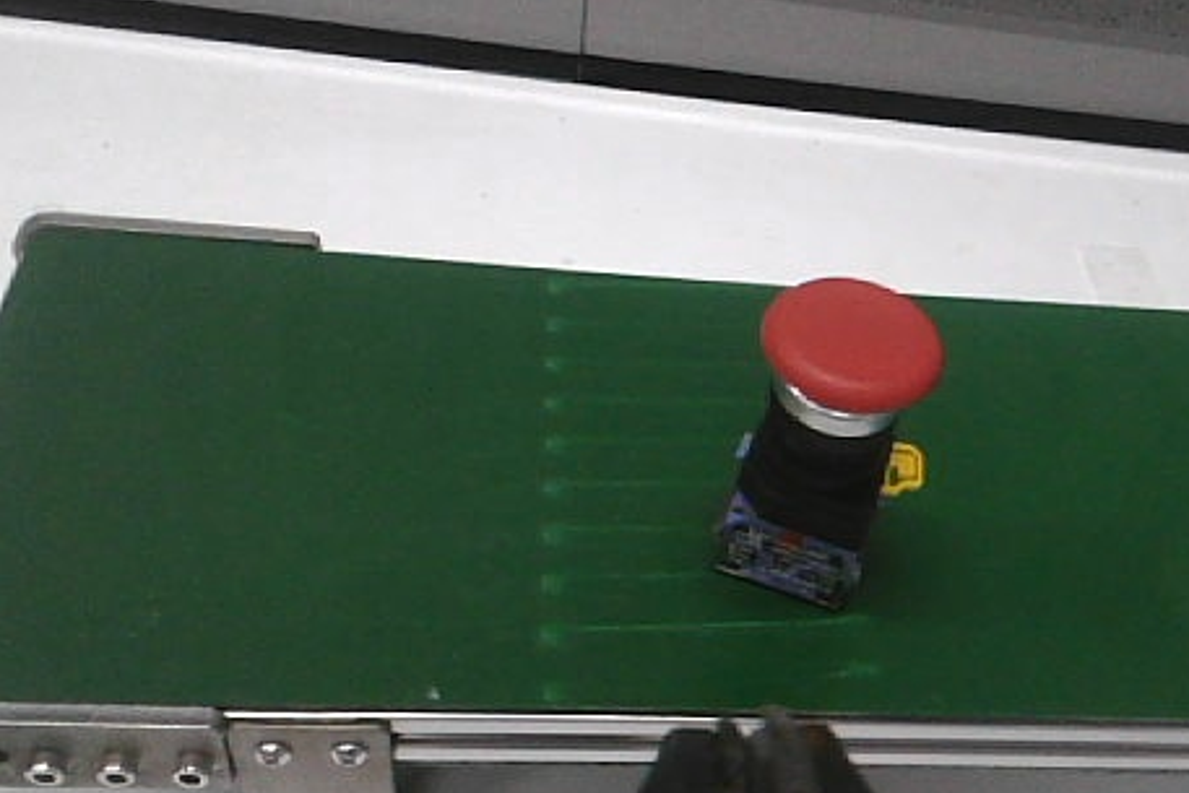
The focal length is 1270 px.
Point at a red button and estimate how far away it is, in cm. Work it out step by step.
Location: (857, 347)
Edge pixels: (763, 345), (943, 345)
Span in pixels = 943 - 763 = 180 px
True span ≈ 3.8 cm
Distance from the camera = focal length * true span / span in pixels = 1270 * 3.8 / 180 = 26.8 cm
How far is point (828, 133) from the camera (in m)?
0.556
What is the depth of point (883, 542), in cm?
32.7
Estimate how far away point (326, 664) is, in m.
0.281
